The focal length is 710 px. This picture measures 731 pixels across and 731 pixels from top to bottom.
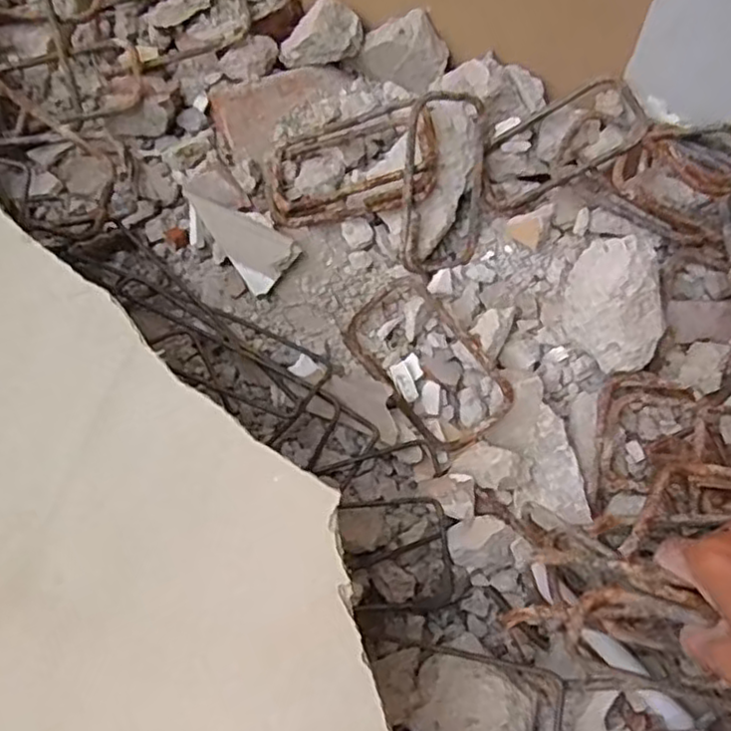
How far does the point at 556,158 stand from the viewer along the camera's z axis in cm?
65.5

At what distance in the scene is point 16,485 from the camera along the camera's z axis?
1.323 feet

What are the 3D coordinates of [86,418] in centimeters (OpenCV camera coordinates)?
(-16.2, 3.1, 40.9)

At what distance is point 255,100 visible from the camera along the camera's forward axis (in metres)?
0.683

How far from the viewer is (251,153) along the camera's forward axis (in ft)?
2.239

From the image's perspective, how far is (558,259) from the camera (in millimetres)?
642

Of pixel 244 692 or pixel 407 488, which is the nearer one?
pixel 244 692

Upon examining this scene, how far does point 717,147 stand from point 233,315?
1.476ft

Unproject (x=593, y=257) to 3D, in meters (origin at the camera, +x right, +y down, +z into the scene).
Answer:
(0.181, -0.086, 0.561)

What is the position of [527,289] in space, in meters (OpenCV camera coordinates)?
(0.145, -0.068, 0.635)

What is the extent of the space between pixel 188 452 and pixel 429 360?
0.904 ft

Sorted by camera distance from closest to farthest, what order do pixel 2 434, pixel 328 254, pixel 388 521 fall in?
pixel 2 434 < pixel 388 521 < pixel 328 254

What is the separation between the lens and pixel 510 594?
537 mm

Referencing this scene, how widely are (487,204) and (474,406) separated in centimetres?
20.5

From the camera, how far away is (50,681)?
14.78 inches

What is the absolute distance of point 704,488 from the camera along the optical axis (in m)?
0.522

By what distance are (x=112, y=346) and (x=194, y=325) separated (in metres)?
0.172

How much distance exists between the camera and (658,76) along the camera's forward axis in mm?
629

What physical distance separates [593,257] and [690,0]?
22.6 centimetres

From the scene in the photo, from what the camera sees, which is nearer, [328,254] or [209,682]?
[209,682]

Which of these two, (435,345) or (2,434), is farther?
(435,345)

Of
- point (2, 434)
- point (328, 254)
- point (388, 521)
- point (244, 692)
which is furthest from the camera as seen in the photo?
point (328, 254)

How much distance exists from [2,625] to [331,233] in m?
0.405
